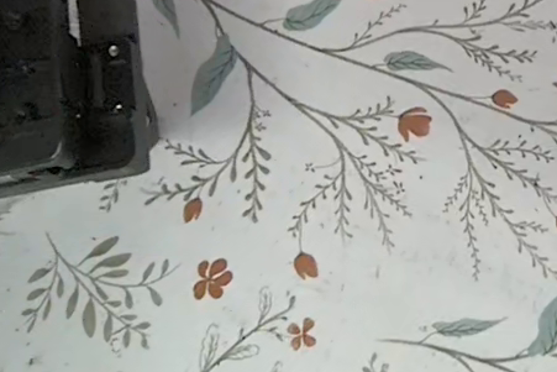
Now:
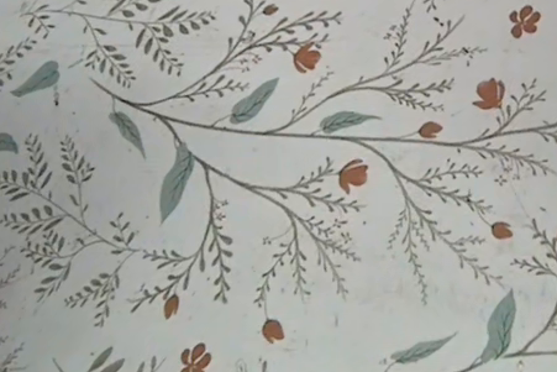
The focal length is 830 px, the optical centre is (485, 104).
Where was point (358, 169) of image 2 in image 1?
[421, 119]
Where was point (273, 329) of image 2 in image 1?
[306, 264]
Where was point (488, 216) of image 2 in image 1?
[554, 207]
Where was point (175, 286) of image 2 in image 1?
[200, 189]
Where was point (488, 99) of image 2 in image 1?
out of view
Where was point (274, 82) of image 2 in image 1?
out of view
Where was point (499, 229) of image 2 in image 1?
out of view
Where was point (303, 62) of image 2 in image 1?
out of view
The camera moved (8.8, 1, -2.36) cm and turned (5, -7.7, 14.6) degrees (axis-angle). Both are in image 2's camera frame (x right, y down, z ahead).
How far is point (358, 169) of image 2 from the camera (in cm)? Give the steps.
Match in image 1: (421, 119)
Lens distortion: small
Without the rotation = (421, 119) rotated by (-5, 7.7, -14.6) degrees = (547, 193)
Parallax in x = 547 - 358 = 189 px
Pixels from centre = 547 - 485 = 62 px
Depth = (focal length × move right - pixels from centre × move ahead) / parallax = (830 × 8.8 - 62 × (-2.36)) / 189 = (7304 - (-146.32)) / 189 = 7450.32 / 189 = 39.4 cm
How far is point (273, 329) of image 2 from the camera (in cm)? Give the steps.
Match in image 1: (306, 264)
Lens distortion: small, but non-square pixels can throw off triangulation
Depth ≈ 37.0 cm
